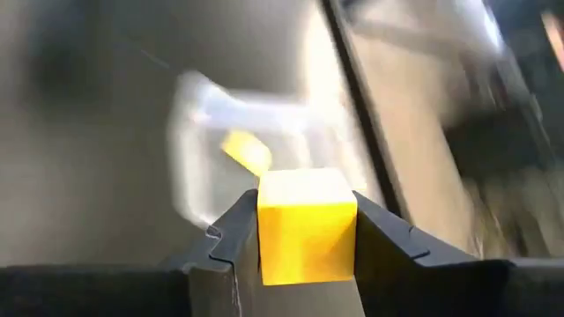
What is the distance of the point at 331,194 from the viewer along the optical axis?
0.090 m

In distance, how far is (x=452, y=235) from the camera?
6.629ft

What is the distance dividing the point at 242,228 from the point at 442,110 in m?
2.829

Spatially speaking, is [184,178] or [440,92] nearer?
[184,178]

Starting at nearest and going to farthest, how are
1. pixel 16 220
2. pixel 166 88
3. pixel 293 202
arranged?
1. pixel 293 202
2. pixel 16 220
3. pixel 166 88

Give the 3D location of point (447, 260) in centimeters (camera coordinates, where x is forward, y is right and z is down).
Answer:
(5.8, 3.4, 2.1)

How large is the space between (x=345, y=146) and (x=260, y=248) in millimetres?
319

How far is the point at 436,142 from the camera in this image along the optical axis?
89.33 inches

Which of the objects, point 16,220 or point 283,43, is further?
point 283,43

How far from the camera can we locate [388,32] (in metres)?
2.324

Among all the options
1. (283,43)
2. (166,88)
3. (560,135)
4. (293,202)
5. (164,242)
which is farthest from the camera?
(560,135)

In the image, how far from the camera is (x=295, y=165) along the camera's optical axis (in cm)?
40.8

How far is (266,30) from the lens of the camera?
45.4cm

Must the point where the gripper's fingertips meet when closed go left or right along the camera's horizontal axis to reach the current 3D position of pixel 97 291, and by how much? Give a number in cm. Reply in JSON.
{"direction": "left", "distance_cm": 3.3}

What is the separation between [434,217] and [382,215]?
2.193 metres

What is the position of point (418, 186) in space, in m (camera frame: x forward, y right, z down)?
(1.960, 0.948, 0.202)

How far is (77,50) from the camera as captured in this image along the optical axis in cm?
29.3

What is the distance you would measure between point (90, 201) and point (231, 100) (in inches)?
7.82

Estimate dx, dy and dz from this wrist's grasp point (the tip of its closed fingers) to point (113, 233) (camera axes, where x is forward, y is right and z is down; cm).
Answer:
(15.9, -16.9, 5.4)

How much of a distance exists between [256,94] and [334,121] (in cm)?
11.7

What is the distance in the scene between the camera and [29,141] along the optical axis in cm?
25.2

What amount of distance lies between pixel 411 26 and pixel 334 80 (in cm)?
259.7

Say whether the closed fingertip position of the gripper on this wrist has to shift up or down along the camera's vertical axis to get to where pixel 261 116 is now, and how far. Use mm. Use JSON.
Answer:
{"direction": "up", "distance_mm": 71}

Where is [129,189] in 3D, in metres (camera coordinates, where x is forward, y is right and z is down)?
(0.286, -0.152, 0.033)

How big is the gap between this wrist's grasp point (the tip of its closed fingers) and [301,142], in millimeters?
317

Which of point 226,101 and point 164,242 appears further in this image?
point 226,101

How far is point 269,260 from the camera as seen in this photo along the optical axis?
8.9cm
